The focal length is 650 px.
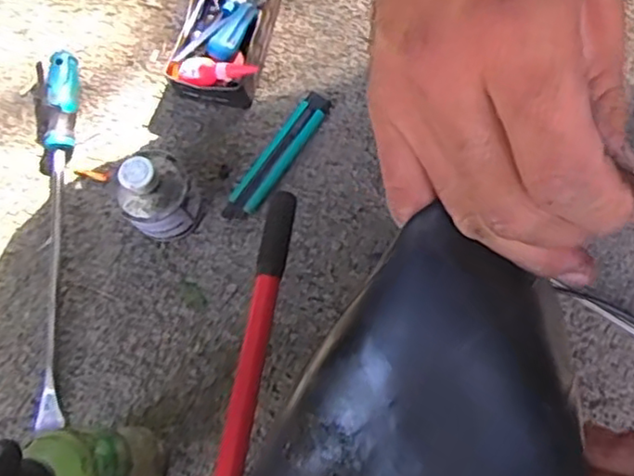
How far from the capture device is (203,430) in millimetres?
607

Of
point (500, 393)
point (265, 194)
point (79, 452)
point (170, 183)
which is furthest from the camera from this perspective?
point (265, 194)

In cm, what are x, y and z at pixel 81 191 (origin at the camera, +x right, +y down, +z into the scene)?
(-22.8, -4.9, 66.0)

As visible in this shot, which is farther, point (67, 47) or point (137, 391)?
point (67, 47)

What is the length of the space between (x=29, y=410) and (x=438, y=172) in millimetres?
524

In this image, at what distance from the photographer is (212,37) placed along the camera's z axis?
647 millimetres

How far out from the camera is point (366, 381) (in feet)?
0.725

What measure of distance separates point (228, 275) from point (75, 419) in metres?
0.175

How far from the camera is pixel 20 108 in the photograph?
683 millimetres

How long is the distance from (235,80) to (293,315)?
0.236 meters

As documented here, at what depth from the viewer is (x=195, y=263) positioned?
643mm

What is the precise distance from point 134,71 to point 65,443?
0.396 metres

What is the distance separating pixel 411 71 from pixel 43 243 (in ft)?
1.795

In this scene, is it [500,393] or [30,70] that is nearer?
[500,393]

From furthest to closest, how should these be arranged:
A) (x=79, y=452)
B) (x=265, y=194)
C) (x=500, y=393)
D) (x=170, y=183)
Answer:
(x=265, y=194)
(x=170, y=183)
(x=79, y=452)
(x=500, y=393)

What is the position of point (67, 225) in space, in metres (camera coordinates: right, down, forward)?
(-0.236, -0.016, 0.652)

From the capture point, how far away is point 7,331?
0.631 m

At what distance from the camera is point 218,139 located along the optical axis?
0.674 meters

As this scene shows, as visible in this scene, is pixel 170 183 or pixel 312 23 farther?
pixel 312 23

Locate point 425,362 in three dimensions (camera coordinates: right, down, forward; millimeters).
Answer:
(35, 39, 213)

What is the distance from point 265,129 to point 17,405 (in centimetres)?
33.1

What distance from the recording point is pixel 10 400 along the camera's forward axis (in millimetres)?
617

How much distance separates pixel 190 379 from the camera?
618 millimetres
